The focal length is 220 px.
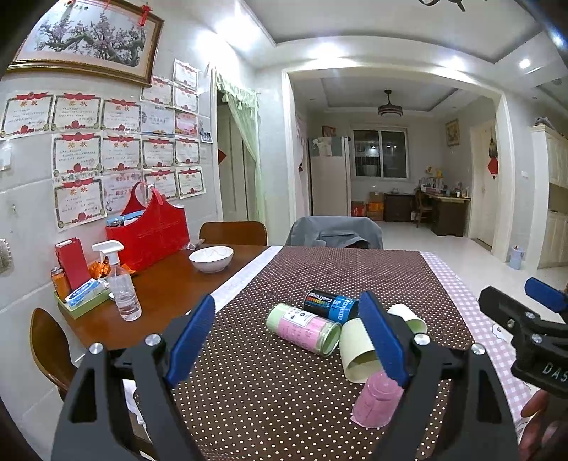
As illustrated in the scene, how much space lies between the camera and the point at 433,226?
11.608ft

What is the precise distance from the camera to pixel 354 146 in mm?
4622

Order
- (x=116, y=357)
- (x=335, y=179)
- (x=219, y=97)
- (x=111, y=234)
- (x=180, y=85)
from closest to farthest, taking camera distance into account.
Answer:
1. (x=116, y=357)
2. (x=111, y=234)
3. (x=180, y=85)
4. (x=219, y=97)
5. (x=335, y=179)

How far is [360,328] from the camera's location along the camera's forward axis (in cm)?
32.4

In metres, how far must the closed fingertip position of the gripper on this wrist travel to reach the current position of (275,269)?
0.620

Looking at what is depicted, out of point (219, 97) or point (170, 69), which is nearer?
point (170, 69)

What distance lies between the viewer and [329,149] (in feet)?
12.018

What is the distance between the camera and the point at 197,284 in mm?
645

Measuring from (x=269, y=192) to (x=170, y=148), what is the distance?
59.82 inches

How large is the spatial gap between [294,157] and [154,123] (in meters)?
1.787

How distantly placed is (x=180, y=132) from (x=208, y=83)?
590mm

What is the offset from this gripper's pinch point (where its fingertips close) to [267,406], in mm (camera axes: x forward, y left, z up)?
(118, 25, -213)

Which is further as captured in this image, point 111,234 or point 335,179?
point 335,179

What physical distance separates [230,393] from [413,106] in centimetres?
504.5

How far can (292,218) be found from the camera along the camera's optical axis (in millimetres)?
2622

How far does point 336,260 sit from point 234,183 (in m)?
2.001

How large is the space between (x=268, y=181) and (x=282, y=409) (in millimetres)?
2469

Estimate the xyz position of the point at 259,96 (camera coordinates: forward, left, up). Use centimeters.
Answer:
(226.9, 30.9, 173.0)

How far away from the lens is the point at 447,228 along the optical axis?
10.670 ft

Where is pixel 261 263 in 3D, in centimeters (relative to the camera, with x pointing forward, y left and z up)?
(79.6, 8.6, -9.5)

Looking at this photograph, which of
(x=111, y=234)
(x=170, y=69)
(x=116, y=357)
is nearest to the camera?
(x=116, y=357)

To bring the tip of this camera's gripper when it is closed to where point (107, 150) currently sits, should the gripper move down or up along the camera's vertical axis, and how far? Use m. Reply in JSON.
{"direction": "up", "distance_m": 0.441}

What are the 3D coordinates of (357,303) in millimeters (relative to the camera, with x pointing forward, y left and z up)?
(417, -149, -135)

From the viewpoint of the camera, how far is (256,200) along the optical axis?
253.7cm

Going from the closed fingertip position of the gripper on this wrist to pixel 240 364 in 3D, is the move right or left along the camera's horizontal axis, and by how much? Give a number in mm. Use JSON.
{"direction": "left", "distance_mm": 78}

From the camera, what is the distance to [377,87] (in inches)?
111.04

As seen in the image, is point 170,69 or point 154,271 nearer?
point 154,271
